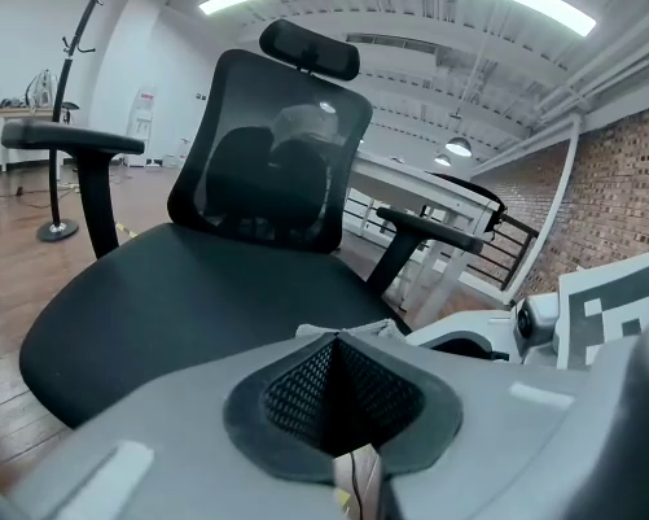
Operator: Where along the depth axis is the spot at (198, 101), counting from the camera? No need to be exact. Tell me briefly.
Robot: About 2.50 meters from the camera.
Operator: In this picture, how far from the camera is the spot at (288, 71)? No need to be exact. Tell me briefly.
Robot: Around 0.45 meters.
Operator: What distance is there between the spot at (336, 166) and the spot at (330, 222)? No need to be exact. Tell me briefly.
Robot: roughly 0.17 meters
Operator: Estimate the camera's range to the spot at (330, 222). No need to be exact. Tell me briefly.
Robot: Looks like 0.56 meters.
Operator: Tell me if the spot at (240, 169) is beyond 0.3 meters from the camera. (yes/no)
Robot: Yes
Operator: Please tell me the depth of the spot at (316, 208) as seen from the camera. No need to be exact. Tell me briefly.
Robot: 0.54 meters from the camera.
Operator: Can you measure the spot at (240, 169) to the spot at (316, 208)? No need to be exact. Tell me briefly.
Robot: Around 0.23 meters, point to point.
